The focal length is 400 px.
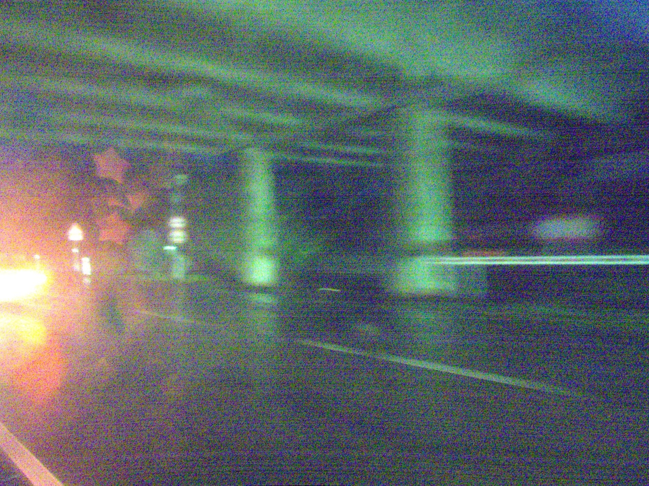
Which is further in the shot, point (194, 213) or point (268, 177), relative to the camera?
point (194, 213)

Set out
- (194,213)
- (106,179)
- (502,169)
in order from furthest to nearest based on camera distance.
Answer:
(106,179) > (194,213) > (502,169)

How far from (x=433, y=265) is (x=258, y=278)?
22.9ft

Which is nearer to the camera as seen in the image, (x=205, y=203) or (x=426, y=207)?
(x=426, y=207)

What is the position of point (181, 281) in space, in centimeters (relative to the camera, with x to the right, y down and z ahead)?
(-643, 167, 1780)

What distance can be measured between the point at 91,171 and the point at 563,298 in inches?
1588

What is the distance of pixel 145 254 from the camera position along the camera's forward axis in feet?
85.7

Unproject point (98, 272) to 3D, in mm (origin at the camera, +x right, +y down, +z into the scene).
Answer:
(-13838, 1785, 23922)

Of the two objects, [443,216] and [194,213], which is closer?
[443,216]

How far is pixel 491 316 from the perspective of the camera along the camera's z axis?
936 cm

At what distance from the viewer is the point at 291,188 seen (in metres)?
26.7

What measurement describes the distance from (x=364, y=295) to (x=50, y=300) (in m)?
8.26

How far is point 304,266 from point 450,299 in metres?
11.1

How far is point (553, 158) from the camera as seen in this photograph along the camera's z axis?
20680 mm

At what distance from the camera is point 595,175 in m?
18.7

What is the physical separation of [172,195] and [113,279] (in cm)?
1493

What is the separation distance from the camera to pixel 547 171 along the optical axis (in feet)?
64.8

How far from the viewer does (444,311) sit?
9.56 meters

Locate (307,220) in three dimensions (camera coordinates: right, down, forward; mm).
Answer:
(-1047, -1345, 24596)

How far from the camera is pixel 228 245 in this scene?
2197 cm

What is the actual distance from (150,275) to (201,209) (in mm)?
8813

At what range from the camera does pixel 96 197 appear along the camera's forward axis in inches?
1240

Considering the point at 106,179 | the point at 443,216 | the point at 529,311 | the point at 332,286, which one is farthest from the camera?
the point at 106,179
